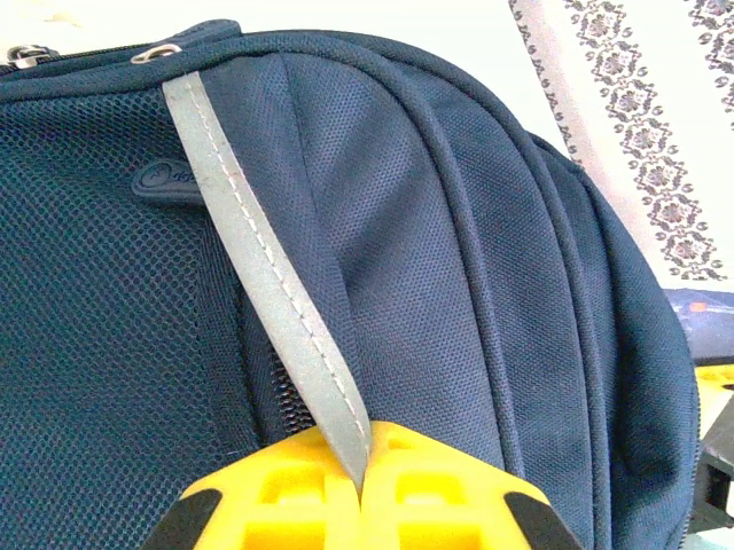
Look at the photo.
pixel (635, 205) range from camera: 71 centimeters
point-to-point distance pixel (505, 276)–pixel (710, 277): 73 centimeters
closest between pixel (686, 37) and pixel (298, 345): pixel (298, 345)
